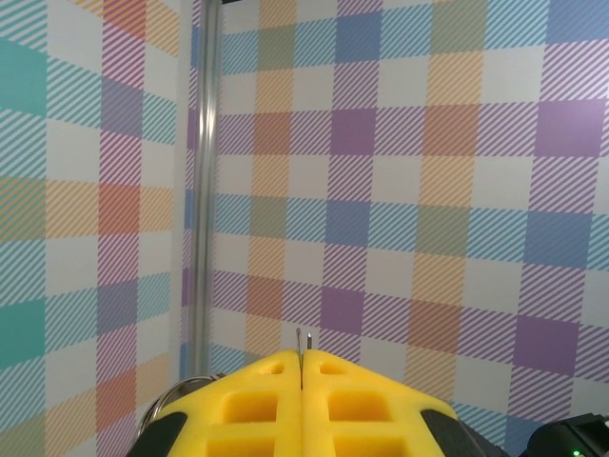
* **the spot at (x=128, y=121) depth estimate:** 67 cm.
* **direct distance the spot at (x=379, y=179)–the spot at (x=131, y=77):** 49 cm.
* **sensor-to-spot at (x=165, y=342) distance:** 80 cm.
